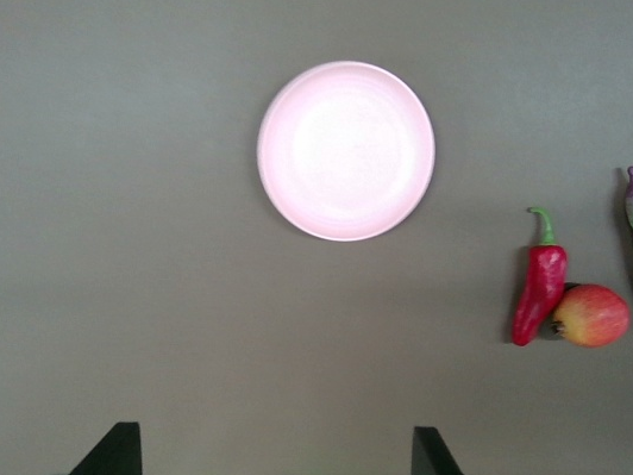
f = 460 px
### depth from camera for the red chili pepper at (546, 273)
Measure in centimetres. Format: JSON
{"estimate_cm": 54.9}

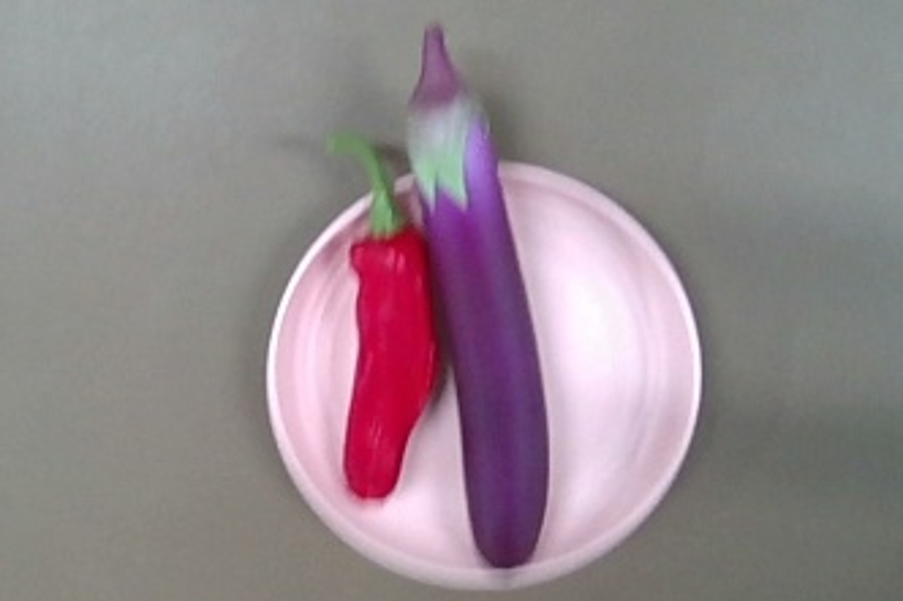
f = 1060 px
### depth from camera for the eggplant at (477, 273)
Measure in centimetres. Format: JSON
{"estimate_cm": 45.3}

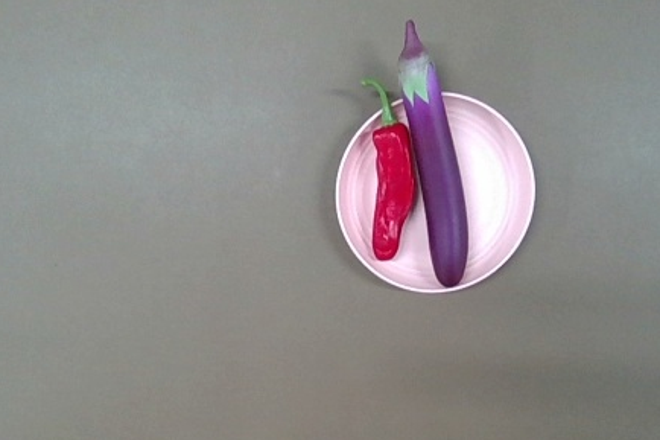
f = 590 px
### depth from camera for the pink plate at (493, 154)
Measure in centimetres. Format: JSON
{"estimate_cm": 59.7}

